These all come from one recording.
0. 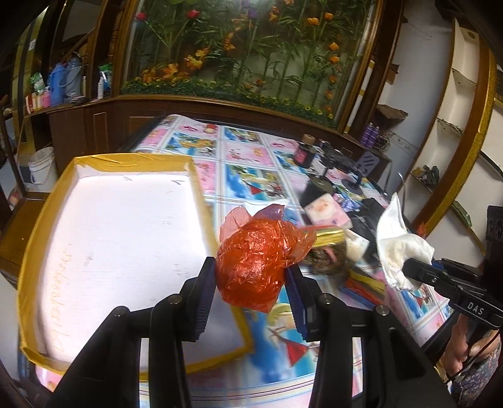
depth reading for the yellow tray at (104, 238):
196 millimetres.
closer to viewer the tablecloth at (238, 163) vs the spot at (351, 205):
The spot at (351, 205).
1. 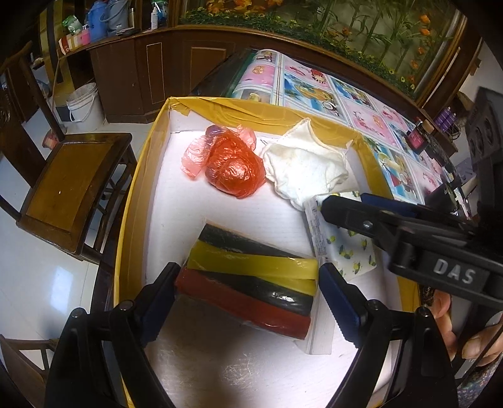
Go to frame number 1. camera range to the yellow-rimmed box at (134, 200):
107 millimetres.
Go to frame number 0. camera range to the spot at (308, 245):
119 millimetres.
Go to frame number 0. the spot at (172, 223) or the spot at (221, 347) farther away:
The spot at (172, 223).
